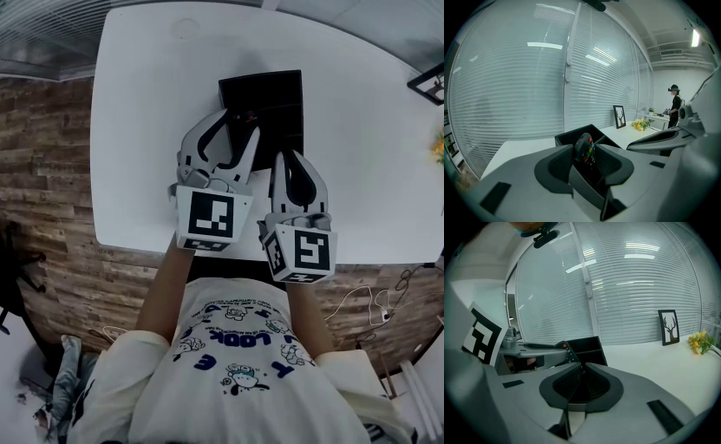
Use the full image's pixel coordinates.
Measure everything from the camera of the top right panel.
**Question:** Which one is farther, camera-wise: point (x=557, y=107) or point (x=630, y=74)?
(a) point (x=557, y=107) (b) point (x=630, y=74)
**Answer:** b

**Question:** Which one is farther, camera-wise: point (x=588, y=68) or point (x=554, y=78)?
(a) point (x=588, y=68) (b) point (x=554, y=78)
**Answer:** a

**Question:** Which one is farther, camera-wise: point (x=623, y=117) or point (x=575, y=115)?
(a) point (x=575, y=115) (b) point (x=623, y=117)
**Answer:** b

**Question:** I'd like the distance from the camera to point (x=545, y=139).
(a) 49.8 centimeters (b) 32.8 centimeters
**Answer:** b

